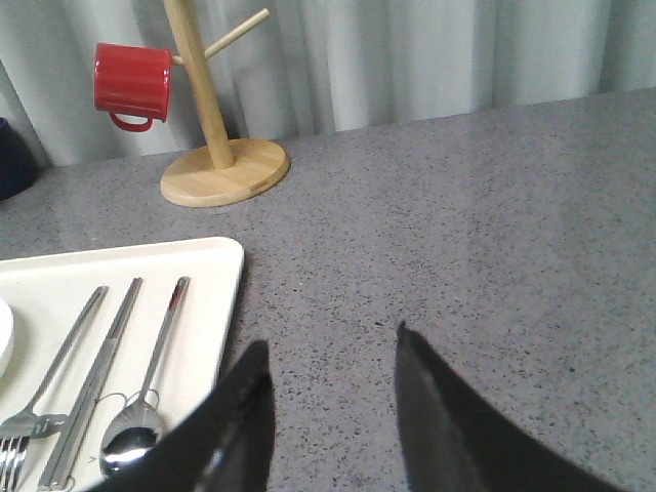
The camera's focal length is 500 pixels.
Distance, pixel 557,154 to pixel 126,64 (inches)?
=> Somewhere around 17.2 inches.
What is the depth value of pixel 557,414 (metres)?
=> Depth: 0.290 metres.
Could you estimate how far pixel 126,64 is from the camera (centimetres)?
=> Its depth is about 47.4 centimetres.
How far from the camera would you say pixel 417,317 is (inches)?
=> Approximately 14.4 inches.
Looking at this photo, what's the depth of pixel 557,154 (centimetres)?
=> Somewhere near 53.2 centimetres.
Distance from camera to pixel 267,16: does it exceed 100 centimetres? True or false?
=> False
